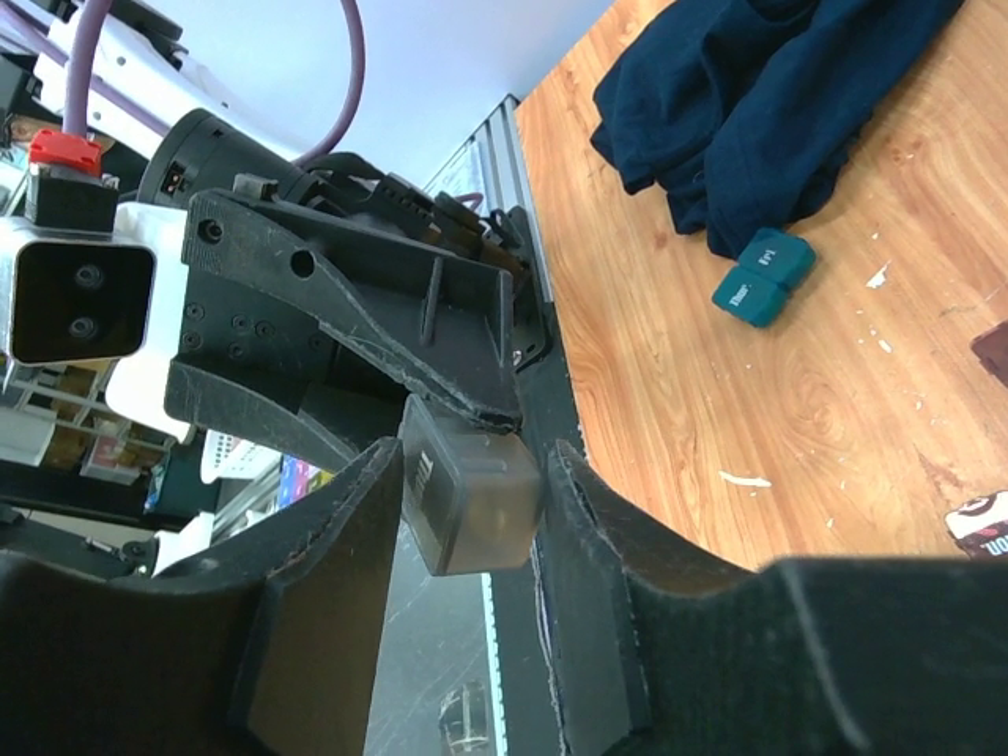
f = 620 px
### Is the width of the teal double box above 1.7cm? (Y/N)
Y

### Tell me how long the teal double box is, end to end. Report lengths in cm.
5.8cm

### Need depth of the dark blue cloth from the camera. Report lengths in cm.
41.8cm

